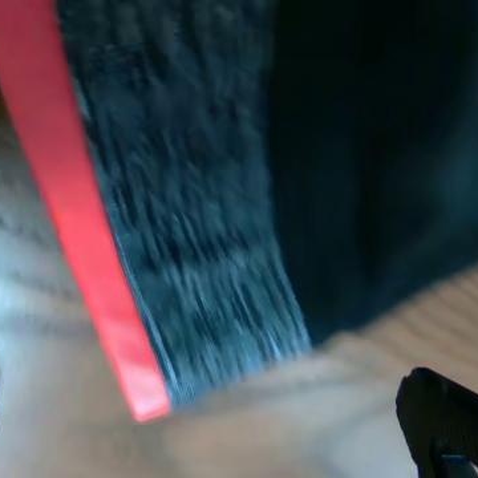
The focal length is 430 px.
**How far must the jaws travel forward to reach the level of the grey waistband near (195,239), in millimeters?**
~21 mm

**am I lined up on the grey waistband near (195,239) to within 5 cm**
Yes

